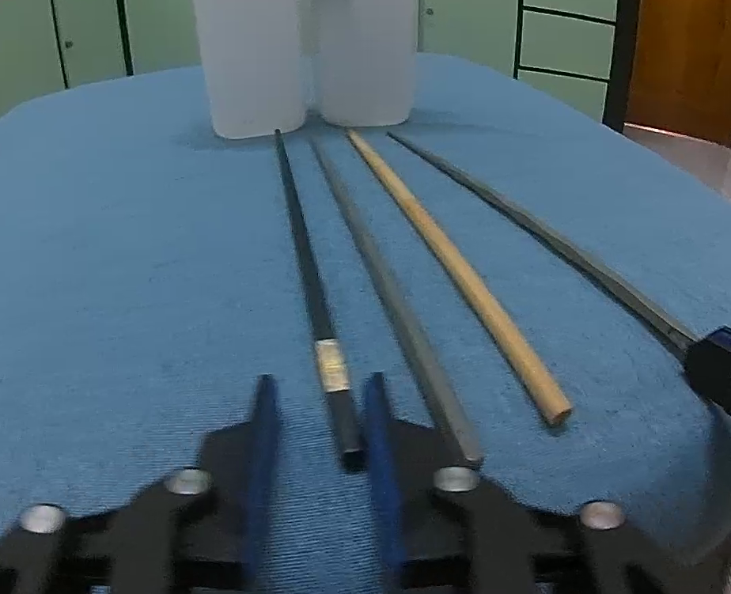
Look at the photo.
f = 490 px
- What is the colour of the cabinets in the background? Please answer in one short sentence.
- The cabinets are light green.
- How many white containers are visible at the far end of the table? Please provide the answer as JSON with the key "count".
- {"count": 2}
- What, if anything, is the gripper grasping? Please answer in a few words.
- Nothing; its jaws are open.
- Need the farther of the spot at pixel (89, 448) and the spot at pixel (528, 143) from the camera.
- That's the spot at pixel (528, 143).
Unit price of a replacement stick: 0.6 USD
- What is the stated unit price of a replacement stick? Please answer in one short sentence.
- The stated unit price is 0.6 USD.
